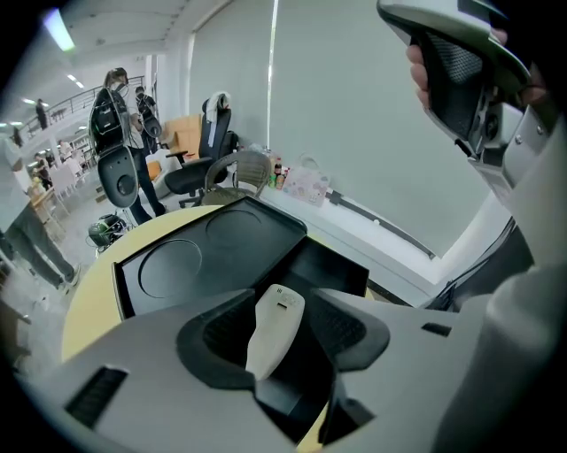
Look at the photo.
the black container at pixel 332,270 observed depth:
0.216 meters
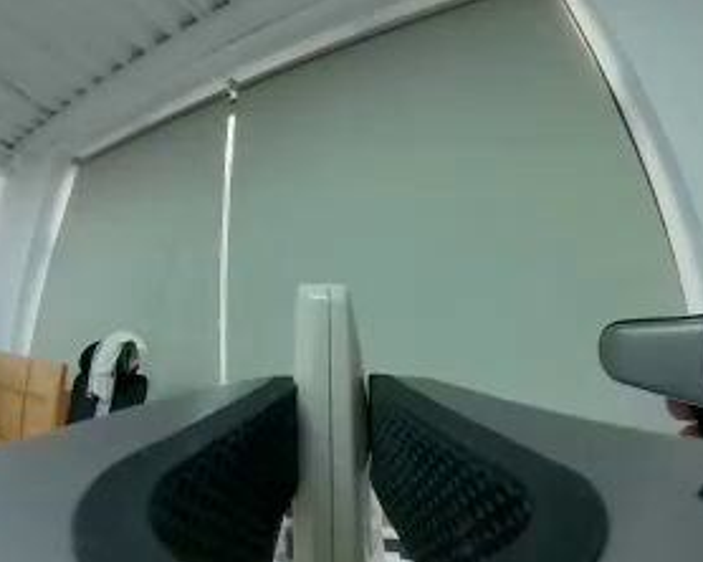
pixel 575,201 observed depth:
1.388 meters
